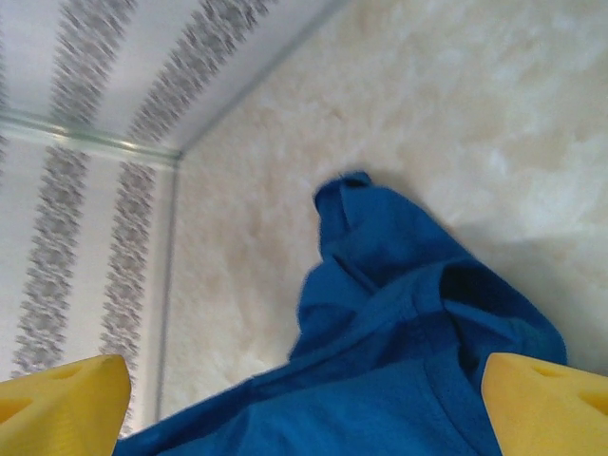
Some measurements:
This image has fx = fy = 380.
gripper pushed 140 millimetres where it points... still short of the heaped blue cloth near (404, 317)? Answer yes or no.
No.

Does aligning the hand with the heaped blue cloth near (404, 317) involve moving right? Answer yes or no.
Yes.

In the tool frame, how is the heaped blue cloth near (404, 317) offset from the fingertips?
Right by 57 millimetres / down by 64 millimetres / forward by 102 millimetres.

